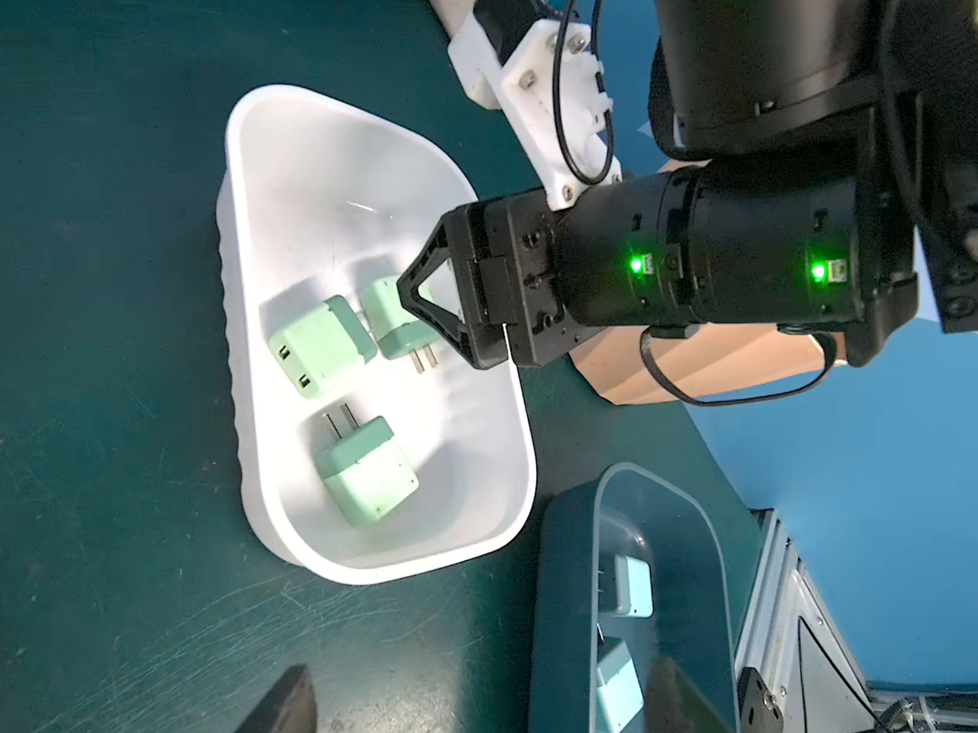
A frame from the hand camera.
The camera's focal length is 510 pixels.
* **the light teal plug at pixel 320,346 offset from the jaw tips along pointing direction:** 19.1 cm
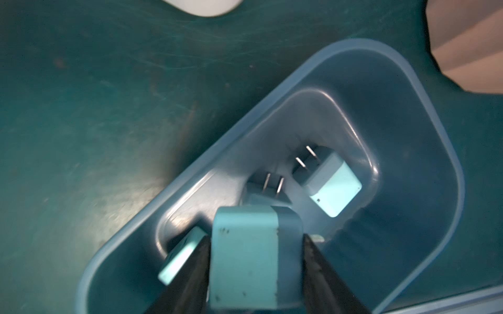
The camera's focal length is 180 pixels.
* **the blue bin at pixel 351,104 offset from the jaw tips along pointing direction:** 10.2 cm
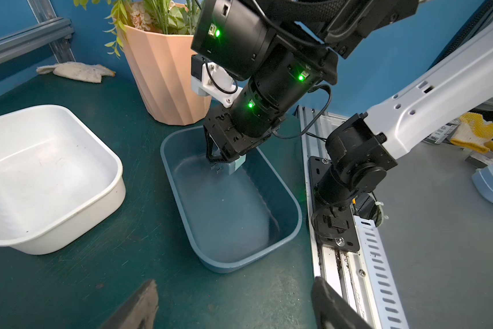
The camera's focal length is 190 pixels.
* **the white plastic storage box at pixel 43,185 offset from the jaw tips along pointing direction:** 20.2 cm
